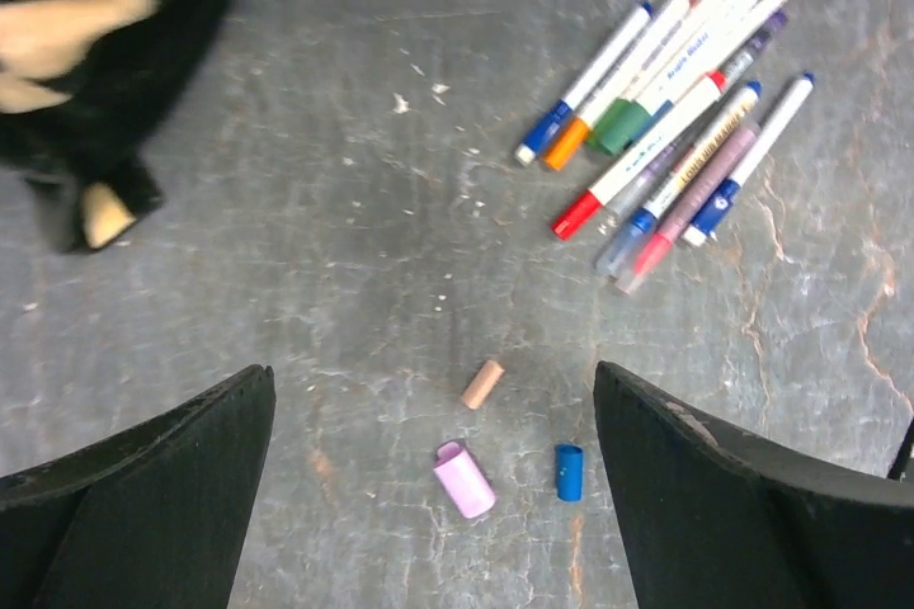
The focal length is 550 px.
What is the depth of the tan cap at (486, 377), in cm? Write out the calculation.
Physical size ≈ 3.2 cm
Endpoints: (467, 405), (498, 362)
Size in the image = √((498 − 467)² + (405 − 362)²) = 53 px
Depth = focal length × physical size / size in the image = 550 × 3.2 / 53 = 33.2 cm
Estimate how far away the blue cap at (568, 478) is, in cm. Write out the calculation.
Physical size ≈ 3.4 cm
Endpoints: (568, 444), (568, 501)
Size in the image = 501 − 444 = 57 px
Depth = focal length × physical size / size in the image = 550 × 3.4 / 57 = 32.8 cm
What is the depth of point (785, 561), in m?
0.07
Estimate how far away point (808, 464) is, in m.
0.08
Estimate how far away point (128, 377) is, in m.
0.36
